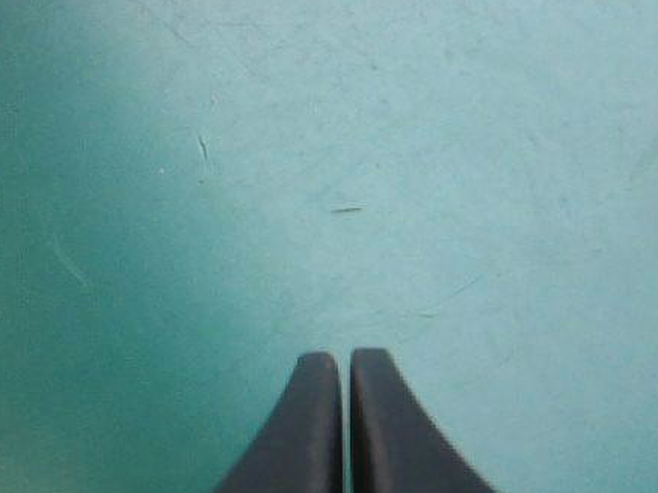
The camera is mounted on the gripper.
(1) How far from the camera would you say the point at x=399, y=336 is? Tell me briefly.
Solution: 8.8 inches or so.
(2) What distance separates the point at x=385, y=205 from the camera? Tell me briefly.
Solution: Depth: 9.2 inches.
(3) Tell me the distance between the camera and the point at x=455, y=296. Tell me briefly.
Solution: 8.9 inches, roughly.
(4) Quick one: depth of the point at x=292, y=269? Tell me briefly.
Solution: It's roughly 9.0 inches from the lens.
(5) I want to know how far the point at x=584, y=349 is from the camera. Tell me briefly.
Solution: 8.7 inches from the camera.
